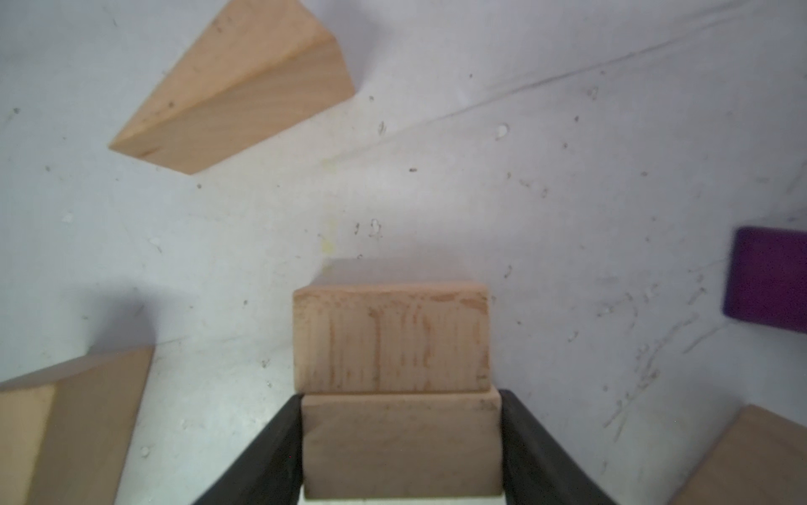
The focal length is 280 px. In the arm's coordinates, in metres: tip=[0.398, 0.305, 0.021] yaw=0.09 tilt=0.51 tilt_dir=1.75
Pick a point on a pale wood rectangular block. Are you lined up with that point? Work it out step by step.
Pale wood rectangular block: pixel (402, 445)
Where the gripper would land: (400, 409)
Offset right in the picture ≈ 0.001 m
Offset up in the picture ≈ -0.001 m
Picture right, in the arm's axes = (cos(yaw), sin(yaw)) = (cos(0.09), sin(0.09)) = (0.996, 0.090)
Picture up, in the arm's axes = (-sin(yaw), cos(yaw)) = (-0.090, 0.996)
Move = offset right × picture right + offset up × picture up = 0.001 × (0.996, 0.090) + (-0.001) × (-0.090, 0.996) = (0.001, -0.001) m
New position = tip + move = (0.398, 0.305) + (0.001, -0.001) = (0.399, 0.304) m
Length of the move = √(0.001² + (-0.001)²) = 0.001 m
Lined up (within 0.02 m)? 0.001 < 0.02, so yes
